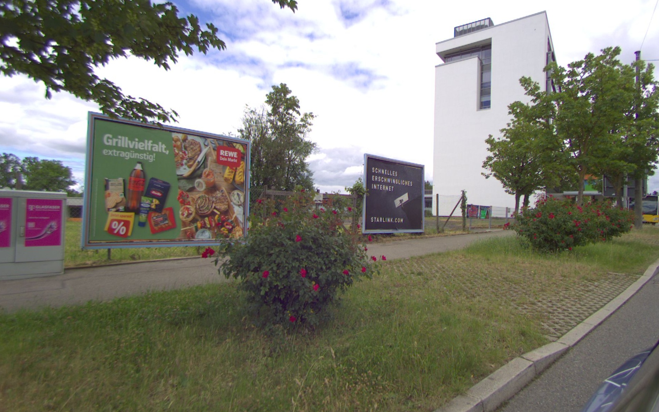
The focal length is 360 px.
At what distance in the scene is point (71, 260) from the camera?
25.0 ft

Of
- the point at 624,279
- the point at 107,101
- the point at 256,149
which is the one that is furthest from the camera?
the point at 256,149

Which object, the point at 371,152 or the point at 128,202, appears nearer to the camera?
the point at 128,202

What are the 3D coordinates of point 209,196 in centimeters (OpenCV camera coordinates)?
(-312, -23, 924)

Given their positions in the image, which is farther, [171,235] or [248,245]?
[171,235]

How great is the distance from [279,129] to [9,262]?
30190 mm

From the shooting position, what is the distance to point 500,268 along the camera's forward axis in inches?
324

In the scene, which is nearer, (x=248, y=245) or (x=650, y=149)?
(x=248, y=245)

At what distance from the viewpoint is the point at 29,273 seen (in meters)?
6.40

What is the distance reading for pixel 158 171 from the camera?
8470mm

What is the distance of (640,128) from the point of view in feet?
61.5

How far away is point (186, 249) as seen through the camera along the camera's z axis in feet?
31.6

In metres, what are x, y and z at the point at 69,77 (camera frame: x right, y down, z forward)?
(-2.22, -1.06, 3.03)

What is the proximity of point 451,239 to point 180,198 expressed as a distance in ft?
32.9

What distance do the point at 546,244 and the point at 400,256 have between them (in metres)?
4.31

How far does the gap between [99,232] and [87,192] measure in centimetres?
85

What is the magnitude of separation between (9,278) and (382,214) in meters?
10.6

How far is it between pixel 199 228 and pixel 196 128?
7.92 ft

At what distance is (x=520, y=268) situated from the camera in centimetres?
804

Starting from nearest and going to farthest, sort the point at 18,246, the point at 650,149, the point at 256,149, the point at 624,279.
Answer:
1. the point at 18,246
2. the point at 624,279
3. the point at 650,149
4. the point at 256,149

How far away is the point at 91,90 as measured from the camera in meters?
3.96

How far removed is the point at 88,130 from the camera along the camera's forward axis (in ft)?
24.2

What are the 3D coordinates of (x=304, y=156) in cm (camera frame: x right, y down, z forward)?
(-290, -544, 4098)
